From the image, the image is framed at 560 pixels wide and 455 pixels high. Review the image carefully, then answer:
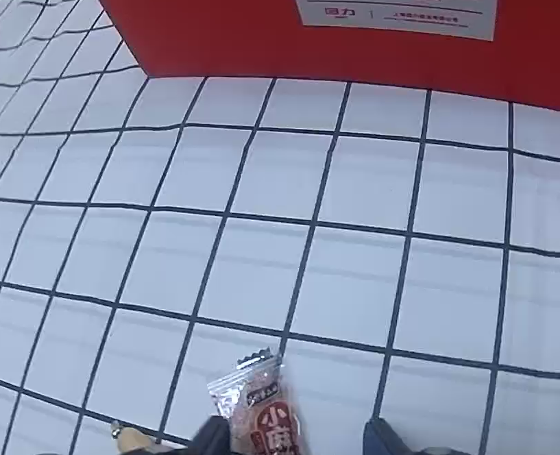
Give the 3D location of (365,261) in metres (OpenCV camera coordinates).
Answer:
(0.032, 0.012, 0.188)

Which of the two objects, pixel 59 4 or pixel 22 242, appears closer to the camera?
pixel 22 242

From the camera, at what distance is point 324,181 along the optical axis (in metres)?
0.21

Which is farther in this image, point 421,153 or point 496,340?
point 421,153

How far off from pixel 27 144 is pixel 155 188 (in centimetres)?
10.7

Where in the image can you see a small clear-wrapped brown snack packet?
(278, 447)

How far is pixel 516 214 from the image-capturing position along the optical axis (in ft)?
0.60

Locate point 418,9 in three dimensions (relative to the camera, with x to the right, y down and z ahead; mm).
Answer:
(52, -86, 181)

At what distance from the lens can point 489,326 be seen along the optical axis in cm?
16.5

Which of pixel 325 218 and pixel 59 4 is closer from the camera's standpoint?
pixel 325 218

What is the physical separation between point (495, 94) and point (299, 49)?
0.09m

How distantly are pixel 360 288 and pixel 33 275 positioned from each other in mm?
154

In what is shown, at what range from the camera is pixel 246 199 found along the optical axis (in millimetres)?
215

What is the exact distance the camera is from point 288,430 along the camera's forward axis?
14.8cm

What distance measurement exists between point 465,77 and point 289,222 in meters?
0.10

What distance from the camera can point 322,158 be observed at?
0.709 feet

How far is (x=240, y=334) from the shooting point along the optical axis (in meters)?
0.19

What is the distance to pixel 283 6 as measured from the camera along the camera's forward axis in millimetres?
201
